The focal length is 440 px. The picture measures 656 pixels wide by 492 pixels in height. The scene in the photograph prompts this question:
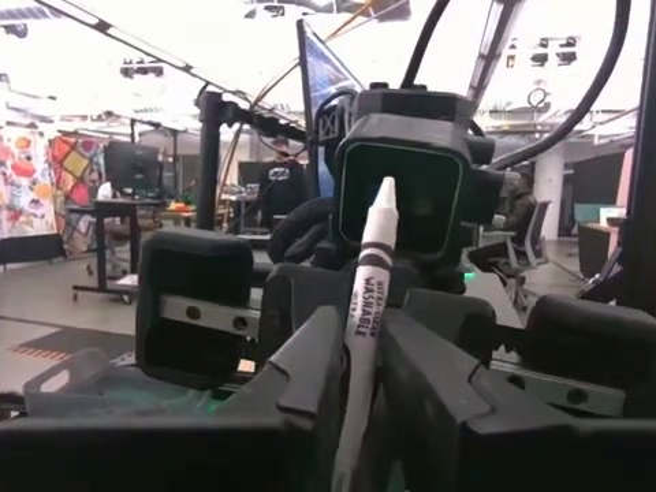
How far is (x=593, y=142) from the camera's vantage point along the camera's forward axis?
177.27 inches

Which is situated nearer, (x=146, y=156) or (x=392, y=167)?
(x=392, y=167)

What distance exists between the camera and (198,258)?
0.173m

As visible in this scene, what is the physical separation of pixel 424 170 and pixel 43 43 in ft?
19.241

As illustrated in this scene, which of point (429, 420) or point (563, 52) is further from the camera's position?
point (563, 52)

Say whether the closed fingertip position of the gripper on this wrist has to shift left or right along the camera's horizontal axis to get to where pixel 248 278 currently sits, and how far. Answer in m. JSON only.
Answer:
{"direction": "left", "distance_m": 0.041}

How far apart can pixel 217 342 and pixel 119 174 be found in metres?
4.488

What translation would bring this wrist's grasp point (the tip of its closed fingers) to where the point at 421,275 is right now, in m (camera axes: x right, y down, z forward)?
(0.028, -0.009, 0.063)

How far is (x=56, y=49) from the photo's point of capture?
472.3 cm

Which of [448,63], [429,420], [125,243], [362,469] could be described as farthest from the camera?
[125,243]

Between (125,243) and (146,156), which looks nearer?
(146,156)

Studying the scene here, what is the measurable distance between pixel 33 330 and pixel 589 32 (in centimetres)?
547.8

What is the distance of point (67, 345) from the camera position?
310.4 centimetres

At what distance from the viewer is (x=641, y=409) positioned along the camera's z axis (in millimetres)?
141

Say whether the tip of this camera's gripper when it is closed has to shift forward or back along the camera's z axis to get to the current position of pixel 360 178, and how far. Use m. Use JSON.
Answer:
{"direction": "forward", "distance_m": 0.057}

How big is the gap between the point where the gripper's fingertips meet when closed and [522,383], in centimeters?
7.3

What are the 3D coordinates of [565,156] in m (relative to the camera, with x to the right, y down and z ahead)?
(2.449, -0.926, 4.602)

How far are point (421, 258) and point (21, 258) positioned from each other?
19.986ft

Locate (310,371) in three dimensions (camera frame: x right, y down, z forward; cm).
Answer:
(-0.3, 2.0, 7.1)

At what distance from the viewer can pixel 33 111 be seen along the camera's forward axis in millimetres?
4987

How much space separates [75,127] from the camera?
5.332 meters

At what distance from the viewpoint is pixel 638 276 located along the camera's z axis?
509mm

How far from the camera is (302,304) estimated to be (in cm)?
14.6

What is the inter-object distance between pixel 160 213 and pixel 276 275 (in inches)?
192.72

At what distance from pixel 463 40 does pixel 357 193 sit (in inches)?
158.76

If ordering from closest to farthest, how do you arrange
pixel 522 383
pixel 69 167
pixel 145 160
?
pixel 522 383 → pixel 145 160 → pixel 69 167

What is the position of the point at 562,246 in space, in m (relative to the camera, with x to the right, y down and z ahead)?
(2.673, 0.009, 5.078)
